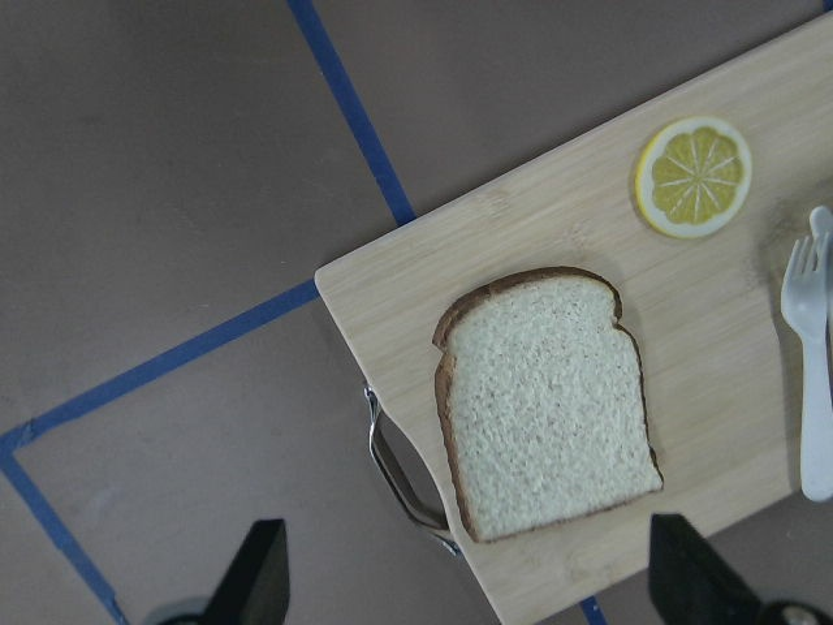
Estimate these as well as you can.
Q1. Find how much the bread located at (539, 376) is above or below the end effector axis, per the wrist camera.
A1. Up: 0.8 cm.

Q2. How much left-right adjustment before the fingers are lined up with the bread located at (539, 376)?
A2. Right: 4.9 cm.

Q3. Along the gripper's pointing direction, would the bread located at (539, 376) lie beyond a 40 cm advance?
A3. No.

